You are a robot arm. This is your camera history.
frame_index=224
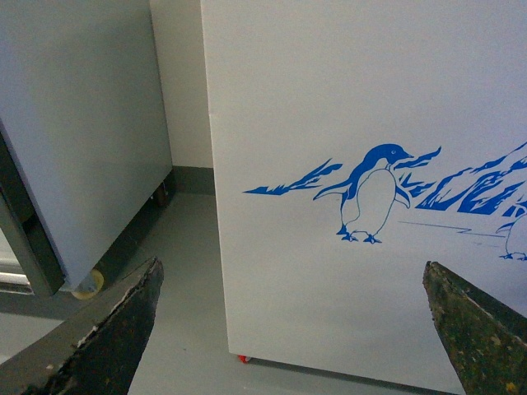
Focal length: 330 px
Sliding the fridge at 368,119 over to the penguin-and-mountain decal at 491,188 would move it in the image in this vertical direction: down.
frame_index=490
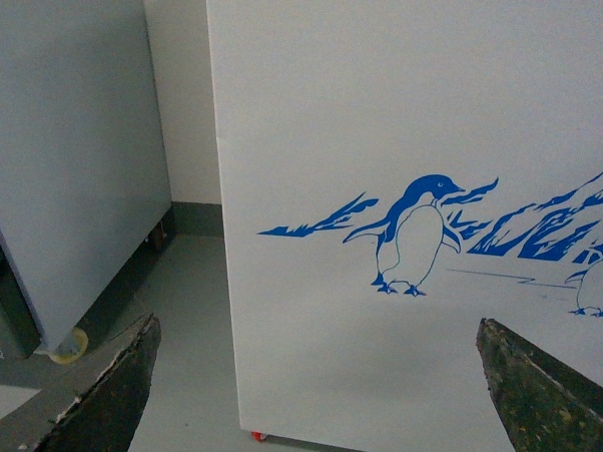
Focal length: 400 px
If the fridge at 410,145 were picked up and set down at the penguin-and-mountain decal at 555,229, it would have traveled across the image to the right.
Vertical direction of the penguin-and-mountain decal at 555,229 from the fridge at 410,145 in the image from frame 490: down
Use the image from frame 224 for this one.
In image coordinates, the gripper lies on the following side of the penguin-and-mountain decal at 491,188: left.
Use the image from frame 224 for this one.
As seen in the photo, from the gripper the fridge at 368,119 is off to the right.
